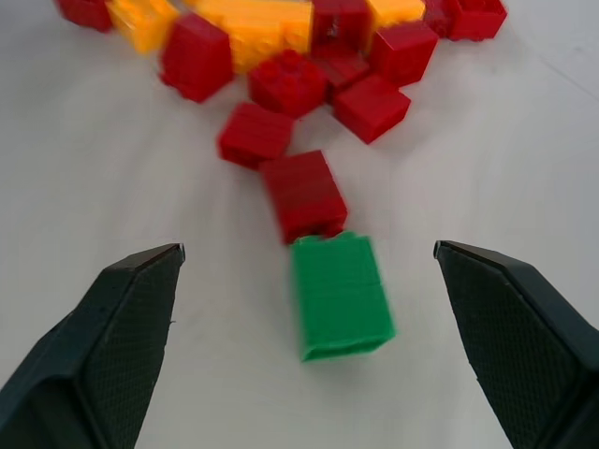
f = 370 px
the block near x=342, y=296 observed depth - 13.7cm
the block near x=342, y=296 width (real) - 3.3cm
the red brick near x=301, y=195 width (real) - 3.1cm
